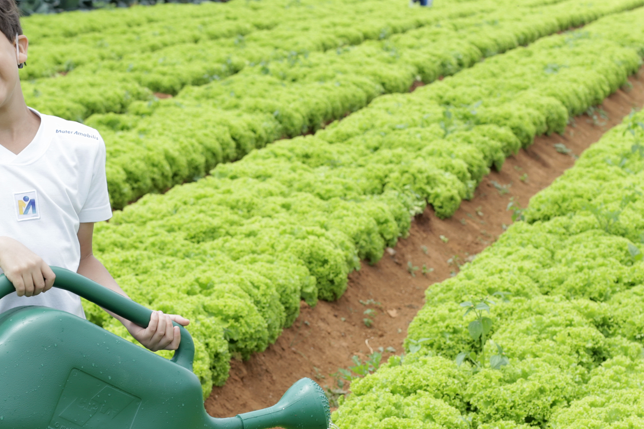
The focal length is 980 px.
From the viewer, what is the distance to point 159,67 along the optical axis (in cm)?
1740

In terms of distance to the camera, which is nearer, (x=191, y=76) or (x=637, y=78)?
(x=191, y=76)

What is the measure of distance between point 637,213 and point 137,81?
9.67 m

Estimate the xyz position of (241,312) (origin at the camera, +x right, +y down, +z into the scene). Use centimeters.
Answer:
(-60, 72, 717)

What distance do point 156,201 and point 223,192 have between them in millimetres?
689

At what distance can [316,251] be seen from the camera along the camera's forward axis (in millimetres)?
8574

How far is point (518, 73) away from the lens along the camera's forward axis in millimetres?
17928

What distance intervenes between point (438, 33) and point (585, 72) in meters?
6.08

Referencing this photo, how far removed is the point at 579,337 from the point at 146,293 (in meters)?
3.18

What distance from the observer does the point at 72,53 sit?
18541 mm

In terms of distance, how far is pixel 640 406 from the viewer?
5617mm

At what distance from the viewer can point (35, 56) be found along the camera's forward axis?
17.8 meters

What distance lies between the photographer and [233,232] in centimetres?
901

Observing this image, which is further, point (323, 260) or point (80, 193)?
point (323, 260)

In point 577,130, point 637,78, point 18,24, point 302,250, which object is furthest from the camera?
point 637,78

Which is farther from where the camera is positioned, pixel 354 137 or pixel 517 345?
pixel 354 137

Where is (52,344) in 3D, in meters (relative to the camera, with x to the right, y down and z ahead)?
(-0.84, 0.40, 3.01)

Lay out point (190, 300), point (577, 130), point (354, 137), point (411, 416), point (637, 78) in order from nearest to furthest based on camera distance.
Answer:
point (411, 416) → point (190, 300) → point (354, 137) → point (577, 130) → point (637, 78)

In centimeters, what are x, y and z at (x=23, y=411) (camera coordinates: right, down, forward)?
(-91, 60, 294)

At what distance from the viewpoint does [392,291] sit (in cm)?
955

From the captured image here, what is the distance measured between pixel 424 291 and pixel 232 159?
451 cm

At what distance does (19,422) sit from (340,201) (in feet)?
23.5

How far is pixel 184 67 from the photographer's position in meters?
17.3
